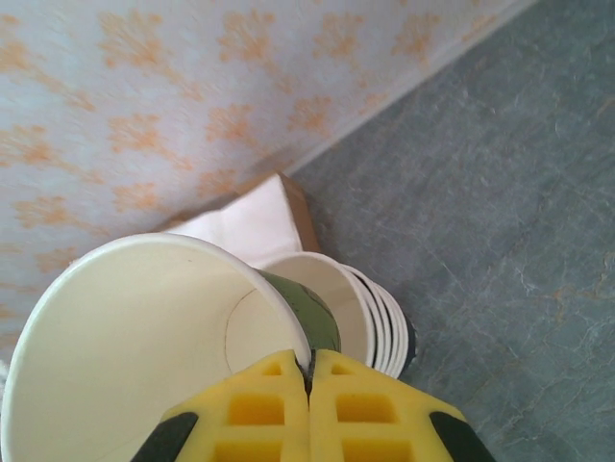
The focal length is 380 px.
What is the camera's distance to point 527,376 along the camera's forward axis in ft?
1.000

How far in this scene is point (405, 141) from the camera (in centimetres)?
41.4

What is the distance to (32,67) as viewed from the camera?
28.7cm

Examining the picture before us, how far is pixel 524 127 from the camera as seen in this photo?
362 millimetres

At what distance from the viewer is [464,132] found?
15.24 inches

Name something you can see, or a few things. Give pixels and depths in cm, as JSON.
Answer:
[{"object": "takeout coffee cup", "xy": [145, 357], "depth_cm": 13.4}]

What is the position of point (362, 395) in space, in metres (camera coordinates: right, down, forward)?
(0.010, 0.031, 0.070)

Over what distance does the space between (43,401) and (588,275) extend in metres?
0.364

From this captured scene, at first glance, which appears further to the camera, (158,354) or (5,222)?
(5,222)

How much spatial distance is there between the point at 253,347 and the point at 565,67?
1.299 ft

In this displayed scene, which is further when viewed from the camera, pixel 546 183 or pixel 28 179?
pixel 28 179

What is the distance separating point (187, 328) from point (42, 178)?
1.063 feet

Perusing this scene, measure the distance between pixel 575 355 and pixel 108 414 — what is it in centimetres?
32.8

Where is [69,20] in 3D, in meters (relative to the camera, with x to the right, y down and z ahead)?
(-0.176, -0.151, 0.271)

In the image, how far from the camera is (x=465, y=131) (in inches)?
15.23

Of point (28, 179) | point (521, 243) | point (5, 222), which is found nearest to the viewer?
point (521, 243)

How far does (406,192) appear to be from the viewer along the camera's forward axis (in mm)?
396

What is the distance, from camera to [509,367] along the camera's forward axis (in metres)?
0.312
